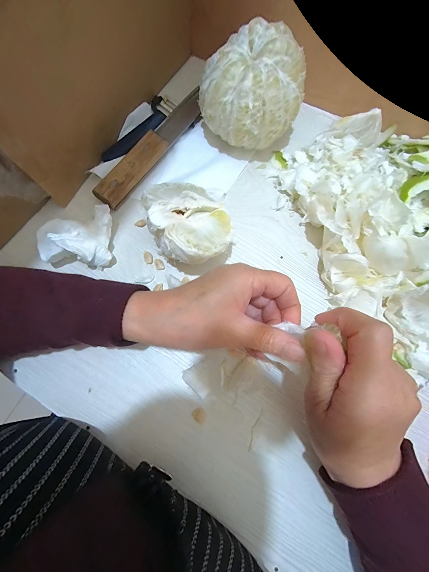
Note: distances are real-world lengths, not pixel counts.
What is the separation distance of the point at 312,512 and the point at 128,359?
222 millimetres

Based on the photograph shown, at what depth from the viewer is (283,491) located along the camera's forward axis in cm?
21.2

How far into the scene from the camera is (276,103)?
0.239 meters

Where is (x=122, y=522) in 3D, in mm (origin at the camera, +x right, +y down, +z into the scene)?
(-64, 164, 160)

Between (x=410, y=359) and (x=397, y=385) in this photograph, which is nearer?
(x=397, y=385)

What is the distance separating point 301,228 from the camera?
0.916 ft

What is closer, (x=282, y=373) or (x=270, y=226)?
(x=282, y=373)

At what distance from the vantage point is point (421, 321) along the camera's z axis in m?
0.229

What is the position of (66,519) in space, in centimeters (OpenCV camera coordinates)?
(-9.7, 15.3, 15.1)

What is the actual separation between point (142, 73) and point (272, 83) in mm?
187

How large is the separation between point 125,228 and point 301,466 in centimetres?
31.2

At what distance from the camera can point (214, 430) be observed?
0.223 m

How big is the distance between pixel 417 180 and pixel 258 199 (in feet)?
0.516

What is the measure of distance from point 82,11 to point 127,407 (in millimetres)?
358

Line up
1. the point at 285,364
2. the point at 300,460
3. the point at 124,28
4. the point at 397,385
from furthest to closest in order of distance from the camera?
the point at 124,28
the point at 300,460
the point at 285,364
the point at 397,385

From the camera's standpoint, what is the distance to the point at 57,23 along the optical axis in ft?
0.609

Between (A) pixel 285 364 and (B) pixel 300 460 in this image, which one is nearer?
(A) pixel 285 364

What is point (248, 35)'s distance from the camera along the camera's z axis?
240 millimetres

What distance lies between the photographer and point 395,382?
13.2 centimetres

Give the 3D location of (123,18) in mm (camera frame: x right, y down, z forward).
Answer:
(-94, -278, 240)

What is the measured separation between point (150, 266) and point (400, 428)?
9.78 inches

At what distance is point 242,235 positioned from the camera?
0.911ft

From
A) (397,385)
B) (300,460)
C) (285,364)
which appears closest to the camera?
(397,385)
